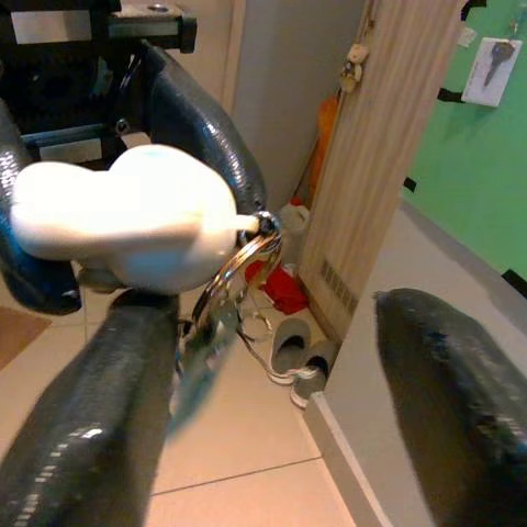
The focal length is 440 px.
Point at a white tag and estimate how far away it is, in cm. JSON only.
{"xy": [483, 90], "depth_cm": 58.2}
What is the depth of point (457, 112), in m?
0.636
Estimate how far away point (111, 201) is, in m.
0.072
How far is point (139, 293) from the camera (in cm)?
8.5
